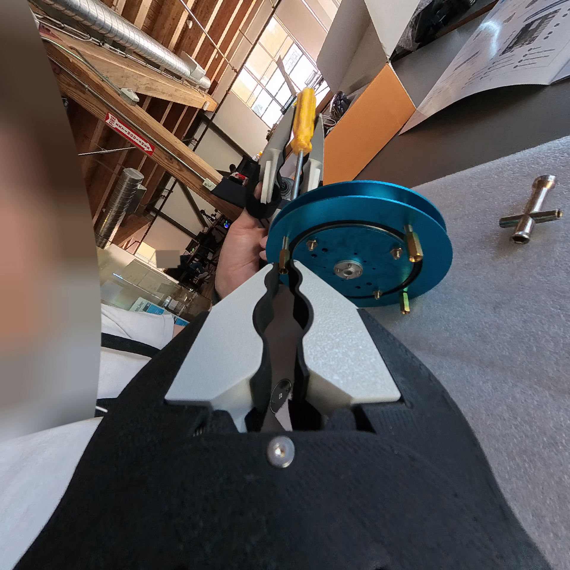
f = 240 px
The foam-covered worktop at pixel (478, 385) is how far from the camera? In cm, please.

The depth is 12.4 cm.

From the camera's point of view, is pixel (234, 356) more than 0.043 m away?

yes

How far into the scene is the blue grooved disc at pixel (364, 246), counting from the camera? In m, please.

It's 0.149 m away.

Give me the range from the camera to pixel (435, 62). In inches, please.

About 17.4 in from the camera.

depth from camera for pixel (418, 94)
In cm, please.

The depth is 42.2 cm.

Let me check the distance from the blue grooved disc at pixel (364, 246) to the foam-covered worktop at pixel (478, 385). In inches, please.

About 3.7 in apart.

